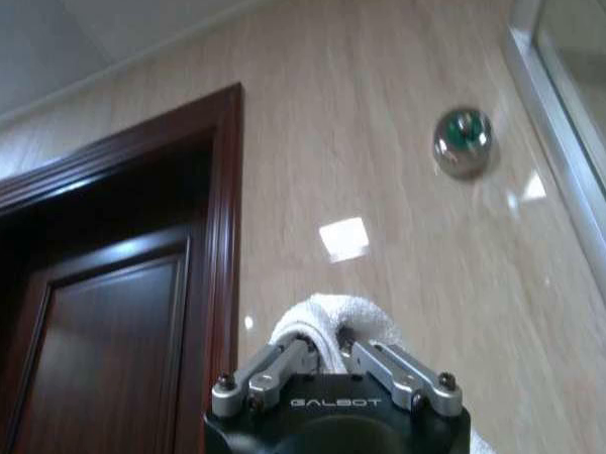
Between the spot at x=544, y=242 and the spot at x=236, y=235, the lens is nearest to the spot at x=544, y=242.
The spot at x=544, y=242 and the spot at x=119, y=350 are thirty-two inches apart.
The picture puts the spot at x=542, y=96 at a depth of nineteen inches.
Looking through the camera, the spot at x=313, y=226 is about twenty-two inches away.
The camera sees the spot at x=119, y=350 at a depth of twenty-eight inches.
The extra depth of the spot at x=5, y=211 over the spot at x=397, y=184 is twelve inches.
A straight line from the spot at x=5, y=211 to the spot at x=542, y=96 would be forty-seven inches long.
